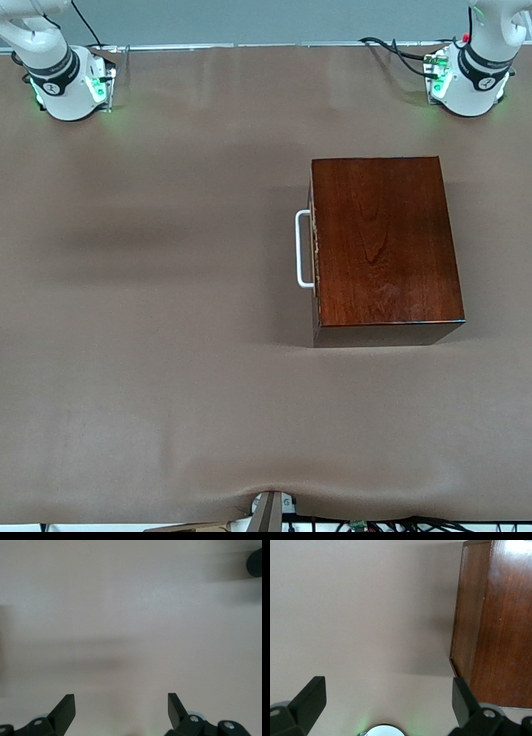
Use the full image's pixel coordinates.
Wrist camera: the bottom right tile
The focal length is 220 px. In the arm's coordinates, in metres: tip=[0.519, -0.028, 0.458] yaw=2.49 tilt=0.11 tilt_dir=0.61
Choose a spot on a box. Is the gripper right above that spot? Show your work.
Box: at (523, 622)
Spot straight below the gripper: (404, 598)
Offset right in the image ≈ 0.233 m
Offset up in the image ≈ -0.019 m
Image right, in the arm's axes = (cos(yaw), sin(yaw)) = (cos(2.49), sin(2.49)) = (-0.795, 0.606)
Image up, in the arm's axes = (-sin(yaw), cos(yaw)) = (-0.606, -0.795)
Move = offset right × image right + offset up × image up = 0.233 × (-0.795, 0.606) + (-0.019) × (-0.606, -0.795) = (-0.174, 0.156) m
Goal = tip + move = (0.519, -0.028) + (-0.174, 0.156) = (0.345, 0.128) m
Distance to move = √((-0.174)² + 0.156²) = 0.234 m
Lined up (within 0.02 m)? 0.234 ≥ 0.02, so no
